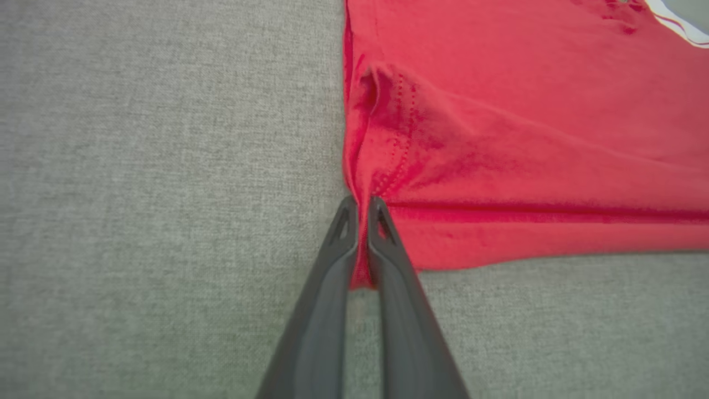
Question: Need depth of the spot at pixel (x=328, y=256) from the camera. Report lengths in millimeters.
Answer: The spot at pixel (x=328, y=256) sits about 75 mm away.

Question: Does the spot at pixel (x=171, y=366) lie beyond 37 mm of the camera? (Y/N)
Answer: Y

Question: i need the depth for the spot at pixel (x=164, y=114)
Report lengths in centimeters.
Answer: I'd say 10.8 cm.

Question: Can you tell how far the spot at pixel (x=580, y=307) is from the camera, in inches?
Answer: The camera is 4.3 in from the spot at pixel (x=580, y=307).

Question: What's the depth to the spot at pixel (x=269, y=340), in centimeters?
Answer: Looks like 8.8 cm.

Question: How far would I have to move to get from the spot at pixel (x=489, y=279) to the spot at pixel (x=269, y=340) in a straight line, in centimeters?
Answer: They're about 8.6 cm apart.

